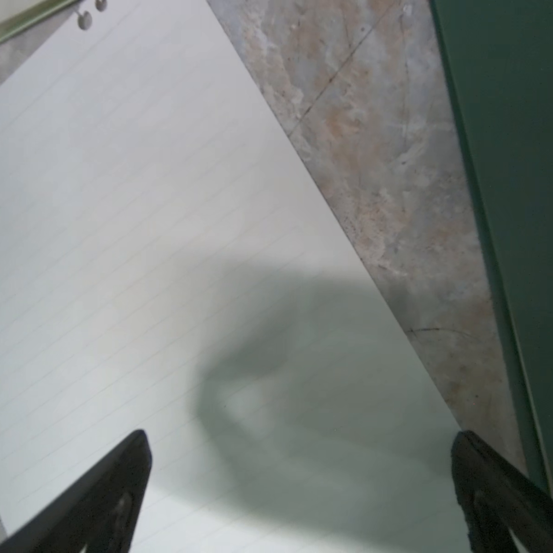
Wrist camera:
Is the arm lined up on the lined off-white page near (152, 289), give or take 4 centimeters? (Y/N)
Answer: N
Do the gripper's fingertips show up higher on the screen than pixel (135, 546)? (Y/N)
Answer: Y
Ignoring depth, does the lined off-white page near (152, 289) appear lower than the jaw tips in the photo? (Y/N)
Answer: N
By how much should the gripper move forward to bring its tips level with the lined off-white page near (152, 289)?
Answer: 4.1 centimeters
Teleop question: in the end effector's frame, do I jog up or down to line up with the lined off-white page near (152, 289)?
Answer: up
